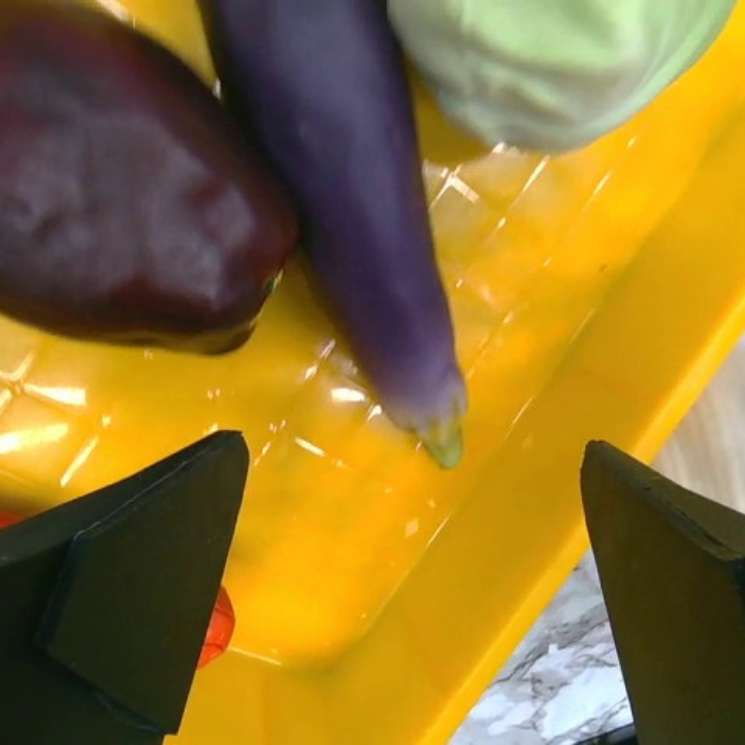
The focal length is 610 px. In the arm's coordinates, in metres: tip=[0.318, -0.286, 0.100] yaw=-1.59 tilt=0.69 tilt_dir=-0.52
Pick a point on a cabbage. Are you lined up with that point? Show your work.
Cabbage: pixel (531, 73)
Going straight down, the gripper lands at: (335, 373)
Offset right in the picture ≈ 0.033 m
Offset up in the picture ≈ 0.089 m
Picture right, in the arm's axes = (cos(yaw), sin(yaw)) = (cos(-1.59), sin(-1.59)) = (-0.019, -1.000)
Picture up, in the arm's axes = (-sin(yaw), cos(yaw)) = (1.000, -0.019)
Move = offset right × picture right + offset up × picture up = 0.033 × (-0.019, -1.000) + 0.089 × (1.000, -0.019) = (0.088, -0.035) m
New position = tip + move = (0.318, -0.286) + (0.088, -0.035) = (0.406, -0.321) m
Length of the move = √(0.088² + (-0.035)²) = 0.095 m
Lined up (within 0.02 m)? 0.095 ≥ 0.02, so no
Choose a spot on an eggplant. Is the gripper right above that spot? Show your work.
Eggplant: pixel (311, 70)
Going straight down, the gripper lands at: (335, 373)
Offset right in the picture ≈ -0.012 m
Offset up in the picture ≈ 0.092 m
Picture right, in the arm's axes = (cos(yaw), sin(yaw)) = (cos(-1.59), sin(-1.59)) = (-0.019, -1.000)
Picture up, in the arm's axes = (-sin(yaw), cos(yaw)) = (1.000, -0.019)
Move = offset right × picture right + offset up × picture up = -0.012 × (-0.019, -1.000) + 0.092 × (1.000, -0.019) = (0.092, 0.010) m
New position = tip + move = (0.318, -0.286) + (0.092, 0.010) = (0.410, -0.276) m
Length of the move = √(0.092² + 0.010²) = 0.093 m
Lined up (within 0.02 m)? 0.093 ≥ 0.02, so no
